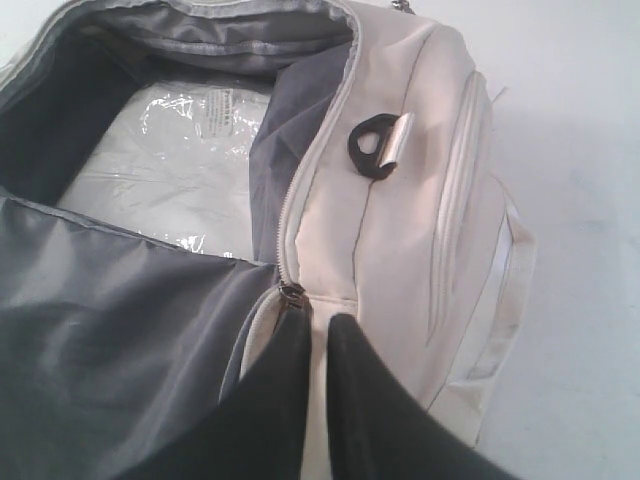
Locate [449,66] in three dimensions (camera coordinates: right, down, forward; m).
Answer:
(0.078, -0.092, 0.298)

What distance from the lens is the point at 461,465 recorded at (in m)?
0.063

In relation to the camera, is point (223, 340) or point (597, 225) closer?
point (223, 340)

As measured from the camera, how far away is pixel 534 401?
1.132 ft

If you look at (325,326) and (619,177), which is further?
(619,177)

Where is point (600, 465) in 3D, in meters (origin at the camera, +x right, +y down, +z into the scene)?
(0.180, 0.157, 0.318)

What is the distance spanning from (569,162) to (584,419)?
22.1cm

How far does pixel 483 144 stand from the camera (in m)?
0.280

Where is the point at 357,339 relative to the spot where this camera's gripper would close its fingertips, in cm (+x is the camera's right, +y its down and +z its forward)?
(0.8, -0.7, -1.8)

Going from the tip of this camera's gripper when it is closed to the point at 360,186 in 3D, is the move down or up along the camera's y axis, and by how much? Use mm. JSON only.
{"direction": "up", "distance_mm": 50}

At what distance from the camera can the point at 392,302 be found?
0.230m

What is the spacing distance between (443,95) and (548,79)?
0.273 m

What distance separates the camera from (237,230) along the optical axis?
0.398 metres

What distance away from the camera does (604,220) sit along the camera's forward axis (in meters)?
0.408

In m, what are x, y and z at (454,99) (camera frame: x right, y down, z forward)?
(0.079, -0.070, 0.289)

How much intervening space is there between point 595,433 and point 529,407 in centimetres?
4.2

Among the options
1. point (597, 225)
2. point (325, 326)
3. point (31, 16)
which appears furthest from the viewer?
point (31, 16)

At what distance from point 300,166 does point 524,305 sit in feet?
0.666

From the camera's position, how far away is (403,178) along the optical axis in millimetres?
275

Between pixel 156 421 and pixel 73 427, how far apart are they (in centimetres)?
7.4

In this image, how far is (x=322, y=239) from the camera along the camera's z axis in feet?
0.795

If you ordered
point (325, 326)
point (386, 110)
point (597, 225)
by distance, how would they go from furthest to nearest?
point (597, 225)
point (386, 110)
point (325, 326)

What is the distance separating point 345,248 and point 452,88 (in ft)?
0.407

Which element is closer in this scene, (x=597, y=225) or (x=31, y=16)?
(x=597, y=225)

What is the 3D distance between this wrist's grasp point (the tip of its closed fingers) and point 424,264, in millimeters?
132

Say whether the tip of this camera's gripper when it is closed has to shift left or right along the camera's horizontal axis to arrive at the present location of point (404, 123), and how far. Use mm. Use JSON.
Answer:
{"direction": "right", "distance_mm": 49}

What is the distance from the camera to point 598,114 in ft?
1.533
